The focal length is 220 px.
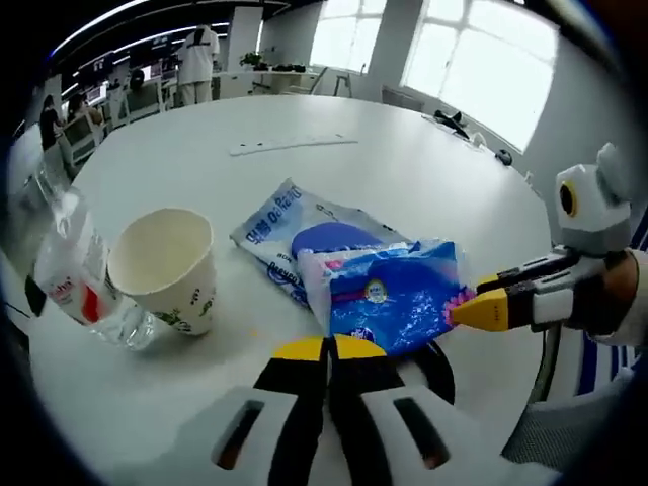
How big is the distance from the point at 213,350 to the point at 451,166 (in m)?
0.67

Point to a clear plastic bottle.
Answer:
(71, 278)

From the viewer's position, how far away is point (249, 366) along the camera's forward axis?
0.13 metres

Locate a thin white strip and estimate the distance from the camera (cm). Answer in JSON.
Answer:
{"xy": [294, 145], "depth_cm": 38.6}

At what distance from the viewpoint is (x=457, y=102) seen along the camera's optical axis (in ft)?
5.61

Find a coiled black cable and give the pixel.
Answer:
(442, 367)

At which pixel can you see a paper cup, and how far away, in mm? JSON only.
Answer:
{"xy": [162, 268], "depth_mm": 124}

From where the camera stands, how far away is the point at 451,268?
15.9 centimetres

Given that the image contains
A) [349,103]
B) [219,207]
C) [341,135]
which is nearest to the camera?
[219,207]

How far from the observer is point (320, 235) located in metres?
0.22

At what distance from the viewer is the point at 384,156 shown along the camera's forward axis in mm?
435

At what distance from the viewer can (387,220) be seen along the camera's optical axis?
279 millimetres

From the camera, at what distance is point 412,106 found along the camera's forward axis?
1.97 m

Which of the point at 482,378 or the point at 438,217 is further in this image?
the point at 438,217

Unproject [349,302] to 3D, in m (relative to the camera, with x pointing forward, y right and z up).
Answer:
(0.135, 0.012, -0.039)

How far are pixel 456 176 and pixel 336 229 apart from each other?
43.7 cm

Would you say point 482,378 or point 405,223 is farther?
point 405,223

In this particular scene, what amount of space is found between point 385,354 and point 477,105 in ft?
8.57

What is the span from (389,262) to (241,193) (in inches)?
8.19

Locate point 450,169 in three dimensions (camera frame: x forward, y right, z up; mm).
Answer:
(501, 331, 199)

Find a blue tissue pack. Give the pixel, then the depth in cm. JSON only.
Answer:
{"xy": [395, 296], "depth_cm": 14.3}

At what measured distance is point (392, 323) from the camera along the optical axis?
0.13 metres

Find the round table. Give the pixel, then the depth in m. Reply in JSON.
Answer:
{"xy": [405, 182], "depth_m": 0.368}
